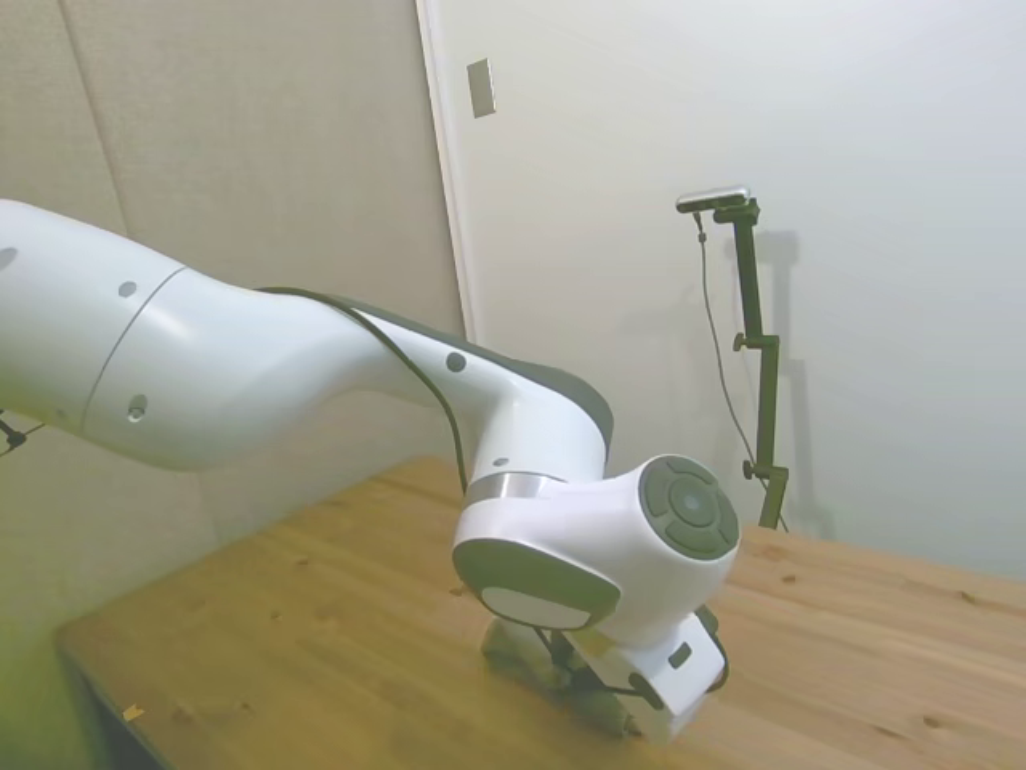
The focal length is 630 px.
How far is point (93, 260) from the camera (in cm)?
31.0
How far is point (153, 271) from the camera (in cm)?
32.4
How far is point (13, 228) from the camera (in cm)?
30.2
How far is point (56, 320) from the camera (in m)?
0.29
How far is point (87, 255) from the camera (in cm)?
31.0
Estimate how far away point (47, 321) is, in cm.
29.4
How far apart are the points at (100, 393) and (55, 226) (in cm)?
8.9
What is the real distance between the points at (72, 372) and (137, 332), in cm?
3.3
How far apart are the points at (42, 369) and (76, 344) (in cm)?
2.0
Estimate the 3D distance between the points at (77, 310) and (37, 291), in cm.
1.9
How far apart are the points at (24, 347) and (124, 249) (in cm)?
6.7
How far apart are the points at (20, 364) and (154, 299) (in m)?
0.07
